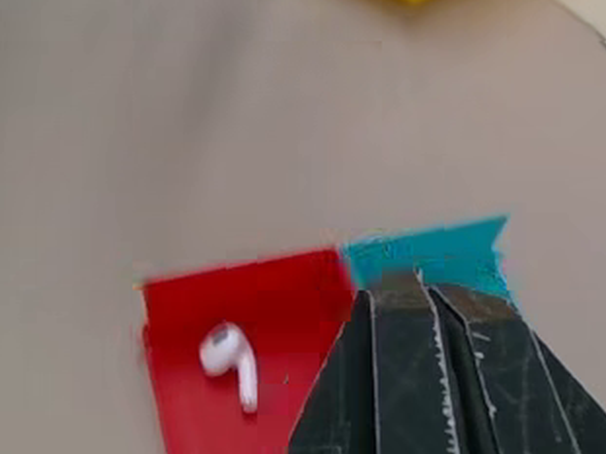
Quick one: how much further out is the surface at (320, 34) than the surface at (53, 306), in m?
0.134

Which is further off, the surface at (599, 141) or the surface at (338, 382)?
surface at (599, 141)

Which sits closer to the camera, the surface at (386, 201) or the surface at (558, 78), in this frame?
surface at (386, 201)

how far is the surface at (599, 141) from the surface at (338, 382) in real life
(in m)
0.353

Using depth, how far is the surface at (558, 78) from the surface at (320, 34), in m?
0.135

At what distance from the camera does the surface at (404, 236) appear, in m?
0.294

